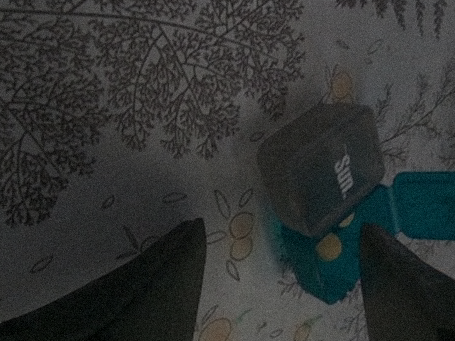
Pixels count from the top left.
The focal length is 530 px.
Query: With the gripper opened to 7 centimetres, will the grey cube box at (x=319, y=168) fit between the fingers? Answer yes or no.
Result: Yes
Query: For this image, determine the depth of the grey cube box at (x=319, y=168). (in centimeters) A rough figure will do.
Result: 15 centimetres
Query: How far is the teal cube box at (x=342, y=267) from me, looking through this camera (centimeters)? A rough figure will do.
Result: 17 centimetres
